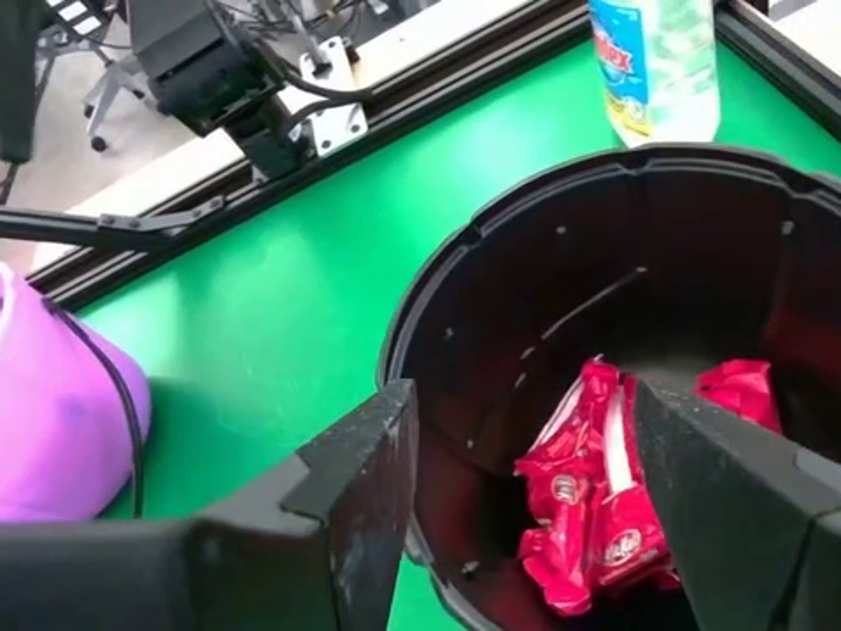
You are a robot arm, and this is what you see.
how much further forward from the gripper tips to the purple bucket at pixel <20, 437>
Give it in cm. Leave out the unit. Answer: 18.0
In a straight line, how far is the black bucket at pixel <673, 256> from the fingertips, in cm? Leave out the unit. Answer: 16.7
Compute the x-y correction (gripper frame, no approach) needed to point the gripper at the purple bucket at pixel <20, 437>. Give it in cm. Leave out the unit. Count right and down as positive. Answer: (-26.7, 12.5)
